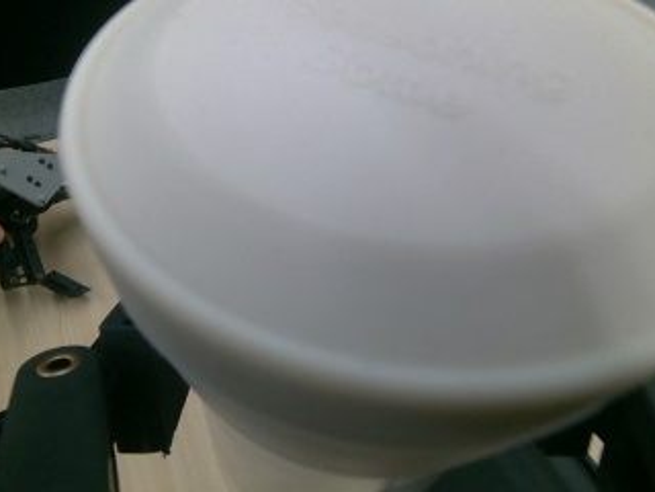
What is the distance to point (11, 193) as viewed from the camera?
42.6 cm

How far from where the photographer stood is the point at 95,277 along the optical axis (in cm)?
44.8

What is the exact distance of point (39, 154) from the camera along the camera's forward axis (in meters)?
0.434

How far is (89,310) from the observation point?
0.427 m

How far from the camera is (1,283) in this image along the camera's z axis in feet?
1.375
